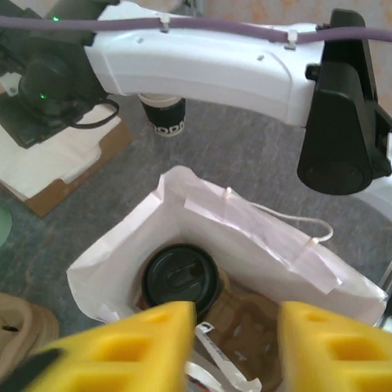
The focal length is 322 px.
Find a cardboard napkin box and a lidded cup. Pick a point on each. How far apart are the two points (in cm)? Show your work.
Cardboard napkin box: pixel (48, 163), depth ≈ 51.4 cm
Lidded cup: pixel (180, 280), depth ≈ 35.8 cm
Gap in the image plane ≈ 28.0 cm
Depth gap = 51.4 − 35.8 = 15.6 cm
Distance = √(gap in the image plane² + depth gap²) = √(28.0² + 15.6²) = 32.1 cm
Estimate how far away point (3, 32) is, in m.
0.279
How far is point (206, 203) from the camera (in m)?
0.287
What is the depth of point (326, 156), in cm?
25.6
